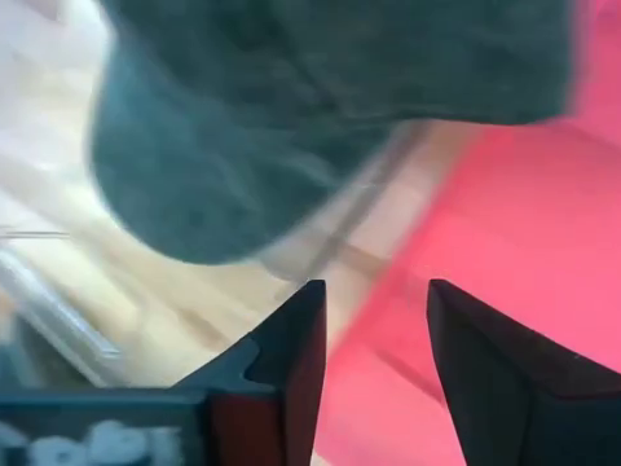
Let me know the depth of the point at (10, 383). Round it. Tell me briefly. About 45 cm from the camera.
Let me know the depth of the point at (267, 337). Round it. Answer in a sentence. I'd say 7 cm.
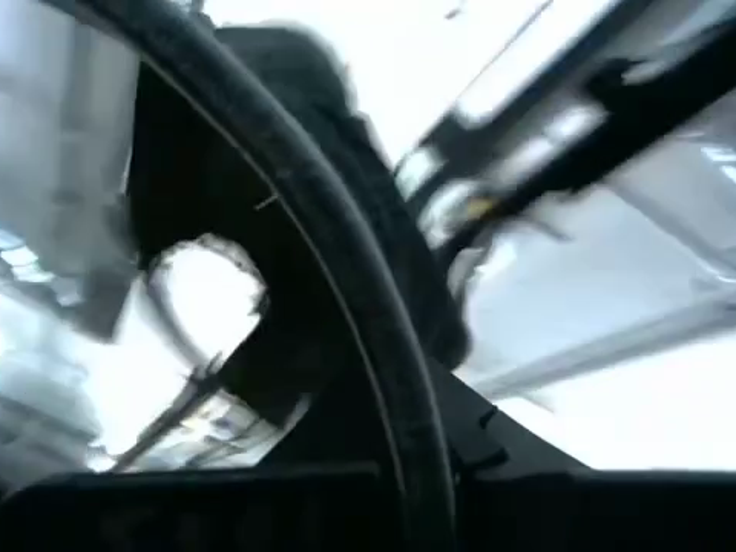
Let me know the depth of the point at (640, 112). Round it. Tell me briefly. About 62 cm from the camera.
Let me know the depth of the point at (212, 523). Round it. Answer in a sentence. I'd say 4 cm.
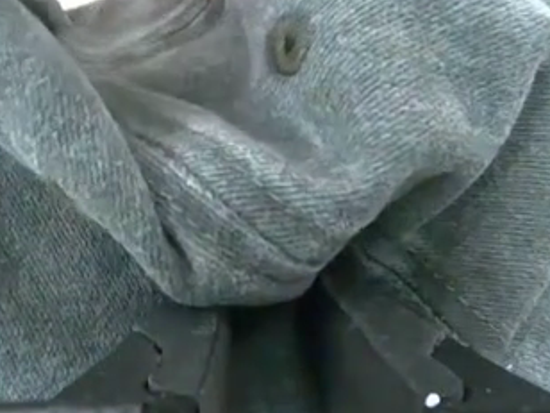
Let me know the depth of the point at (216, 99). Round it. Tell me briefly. About 9 cm from the camera.
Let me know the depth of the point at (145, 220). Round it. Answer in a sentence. I'd say 8 cm.
